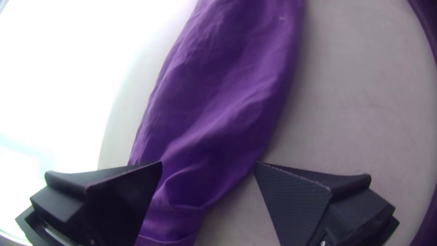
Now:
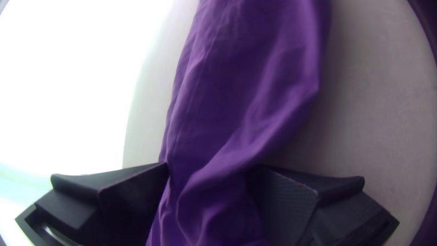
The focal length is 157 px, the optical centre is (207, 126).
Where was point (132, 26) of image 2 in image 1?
[152, 27]
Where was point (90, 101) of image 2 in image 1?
[102, 86]
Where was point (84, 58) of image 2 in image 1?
[103, 45]
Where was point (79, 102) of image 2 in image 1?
[92, 84]
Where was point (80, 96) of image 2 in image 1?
[93, 79]
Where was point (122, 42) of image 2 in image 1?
[141, 39]
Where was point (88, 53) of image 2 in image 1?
[107, 41]
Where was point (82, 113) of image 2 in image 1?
[93, 95]
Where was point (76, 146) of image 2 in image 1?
[82, 123]
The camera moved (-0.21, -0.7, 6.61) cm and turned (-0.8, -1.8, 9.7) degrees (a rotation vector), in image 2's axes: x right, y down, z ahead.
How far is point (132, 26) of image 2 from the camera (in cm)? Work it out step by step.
Same point in image 1: (152, 27)
Lens distortion: too large to triangulate
Depth ≈ 31.3 cm
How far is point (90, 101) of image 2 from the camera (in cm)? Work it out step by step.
Same point in image 1: (102, 86)
Lens distortion: too large to triangulate
Depth ≈ 39.7 cm
